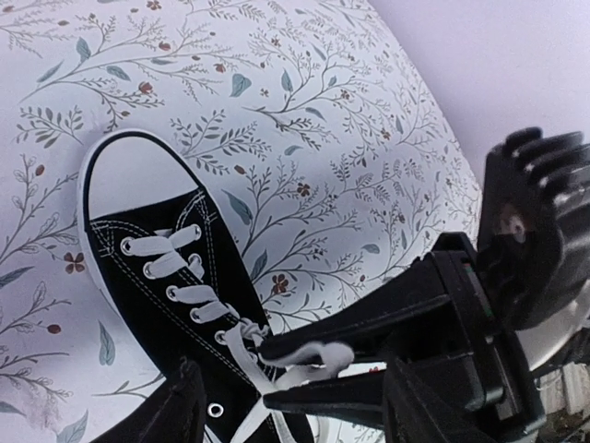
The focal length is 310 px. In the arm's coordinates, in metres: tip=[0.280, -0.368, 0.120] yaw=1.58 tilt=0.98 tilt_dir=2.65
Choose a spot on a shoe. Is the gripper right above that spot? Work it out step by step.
Shoe: pixel (162, 256)
Going straight down, the gripper lands at: (208, 358)
Error right in the picture ≈ -0.031 m
Error up in the picture ≈ 0.051 m
Picture right, in the arm's axes = (cos(yaw), sin(yaw)) = (cos(1.58), sin(1.58)) = (-0.009, 1.000)
Picture up, in the arm's axes = (-sin(yaw), cos(yaw)) = (-1.000, -0.009)
Move = error right * picture right + error up * picture up = -0.031 * (-0.009, 1.000) + 0.051 * (-1.000, -0.009) = (-0.051, -0.031) m
New position = tip + move = (0.280, -0.368) + (-0.051, -0.031) = (0.229, -0.399) m
Distance to move = sqrt((-0.051)^2 + (-0.031)^2) = 0.060 m
Lined up (within 0.02 m)? 0.060 >= 0.02, so no
